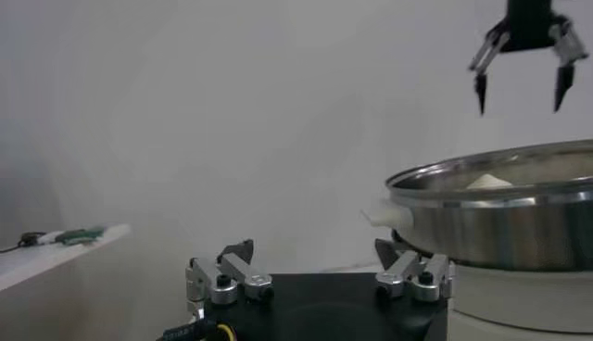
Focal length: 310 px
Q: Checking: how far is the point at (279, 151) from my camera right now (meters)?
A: 0.684 meters.
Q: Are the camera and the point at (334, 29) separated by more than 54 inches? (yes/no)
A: No.
